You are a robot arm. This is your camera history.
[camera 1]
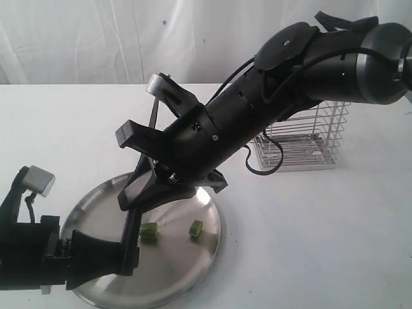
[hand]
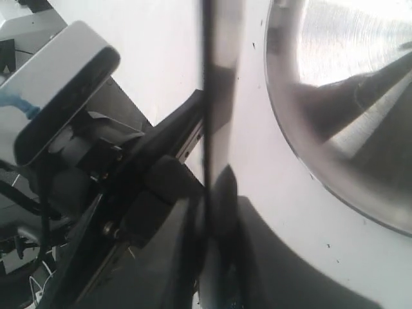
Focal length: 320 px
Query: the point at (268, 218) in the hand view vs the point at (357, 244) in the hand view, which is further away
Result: The point at (268, 218) in the hand view.
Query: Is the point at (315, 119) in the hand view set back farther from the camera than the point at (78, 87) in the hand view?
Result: Yep.
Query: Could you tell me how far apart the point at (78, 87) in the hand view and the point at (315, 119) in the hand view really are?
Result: 7.6 in.
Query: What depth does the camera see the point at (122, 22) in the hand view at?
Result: 21.1 in.
